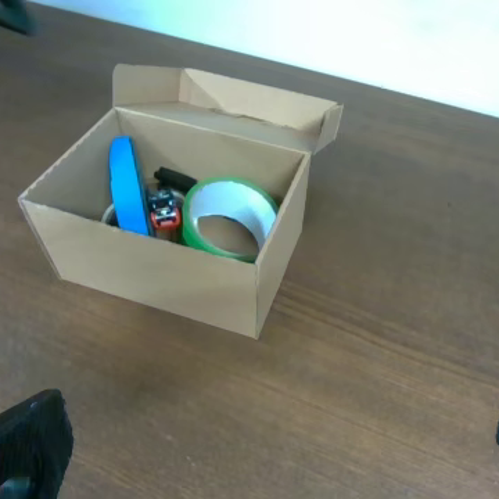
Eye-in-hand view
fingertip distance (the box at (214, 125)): 37.8cm
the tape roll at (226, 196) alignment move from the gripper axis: left 6.0cm, down 5.8cm
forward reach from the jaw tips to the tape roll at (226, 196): 32.8cm
